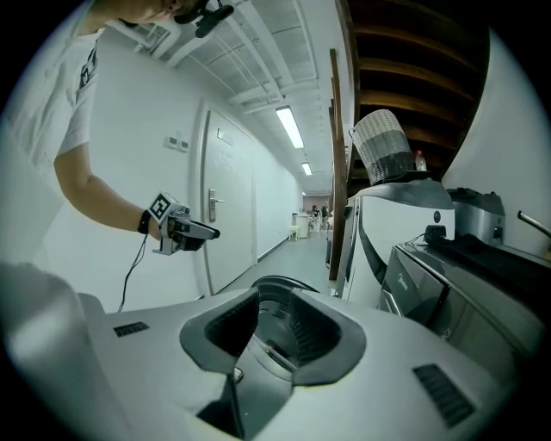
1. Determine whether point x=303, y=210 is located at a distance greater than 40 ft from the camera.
no
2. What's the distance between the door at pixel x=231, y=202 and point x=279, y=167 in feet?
6.4 ft
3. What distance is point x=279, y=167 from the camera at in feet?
9.7 ft
